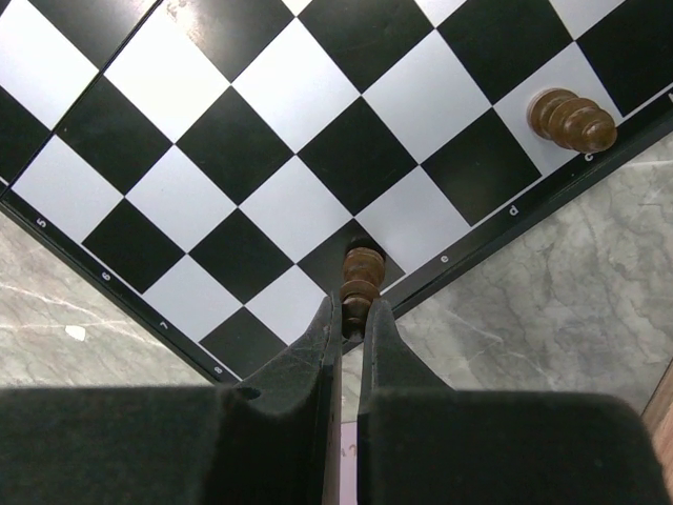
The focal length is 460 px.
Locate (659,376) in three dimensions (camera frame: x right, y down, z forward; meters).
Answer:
(0.157, 0.060, 0.207)

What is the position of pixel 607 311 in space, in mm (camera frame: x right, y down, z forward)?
(122, 27, 196)

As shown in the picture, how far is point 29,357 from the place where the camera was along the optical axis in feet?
0.820

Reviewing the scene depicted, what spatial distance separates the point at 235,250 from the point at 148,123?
0.056 m

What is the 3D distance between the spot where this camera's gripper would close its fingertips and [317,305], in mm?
47

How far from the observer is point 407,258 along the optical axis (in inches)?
7.02

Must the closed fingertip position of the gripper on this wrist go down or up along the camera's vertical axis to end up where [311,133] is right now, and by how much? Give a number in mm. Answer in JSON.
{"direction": "up", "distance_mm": 60}

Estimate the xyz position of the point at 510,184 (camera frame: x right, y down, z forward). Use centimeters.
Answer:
(6.3, -2.5, 16.0)

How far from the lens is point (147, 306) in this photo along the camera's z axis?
20.6 centimetres

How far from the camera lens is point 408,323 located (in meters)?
0.212

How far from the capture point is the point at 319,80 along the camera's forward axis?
0.154 meters

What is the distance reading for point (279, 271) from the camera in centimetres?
18.9

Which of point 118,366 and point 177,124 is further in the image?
point 118,366

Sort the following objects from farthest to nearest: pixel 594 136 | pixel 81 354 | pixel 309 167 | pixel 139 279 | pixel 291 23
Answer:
pixel 81 354 > pixel 139 279 > pixel 309 167 > pixel 291 23 > pixel 594 136

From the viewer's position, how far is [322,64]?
0.497 feet

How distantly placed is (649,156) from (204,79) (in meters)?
0.167

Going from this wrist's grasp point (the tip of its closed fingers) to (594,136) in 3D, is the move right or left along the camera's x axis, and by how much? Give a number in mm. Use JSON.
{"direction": "right", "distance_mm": 59}

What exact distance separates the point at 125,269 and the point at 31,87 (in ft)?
0.244

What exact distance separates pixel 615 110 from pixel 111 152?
0.179 metres

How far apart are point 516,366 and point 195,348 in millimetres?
152

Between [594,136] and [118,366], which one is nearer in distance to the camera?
[594,136]

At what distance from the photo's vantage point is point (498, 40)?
5.55 inches

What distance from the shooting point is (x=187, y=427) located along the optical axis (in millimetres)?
33

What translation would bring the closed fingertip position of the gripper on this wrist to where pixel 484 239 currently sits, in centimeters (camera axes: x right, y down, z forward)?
(4.9, -2.3, 2.2)

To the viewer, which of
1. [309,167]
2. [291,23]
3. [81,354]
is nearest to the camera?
[291,23]
